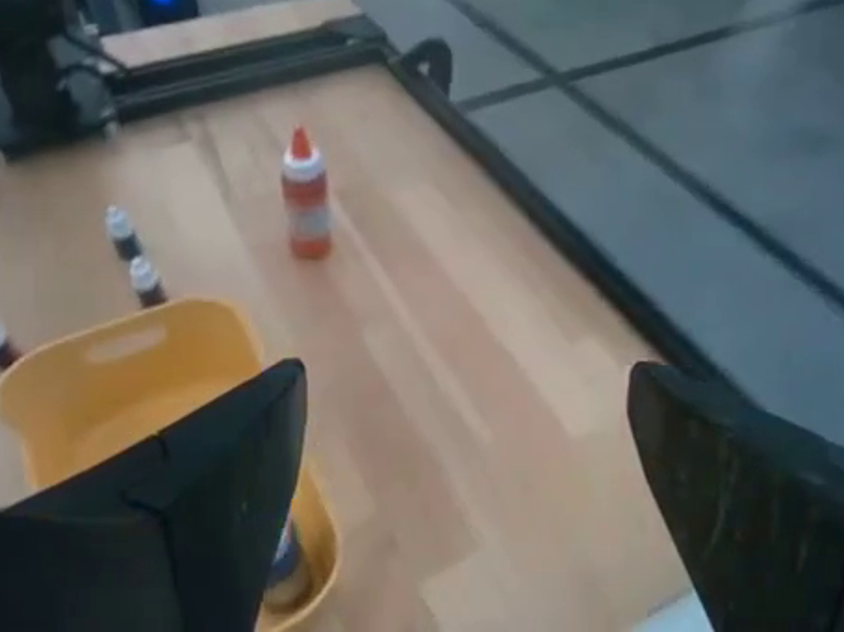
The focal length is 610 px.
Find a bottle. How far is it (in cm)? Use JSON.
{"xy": [305, 175], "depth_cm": 45.0}
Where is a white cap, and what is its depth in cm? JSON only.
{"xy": [143, 277], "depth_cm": 46.0}
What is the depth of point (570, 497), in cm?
38.8
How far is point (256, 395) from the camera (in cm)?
8.7
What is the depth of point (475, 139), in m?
0.610
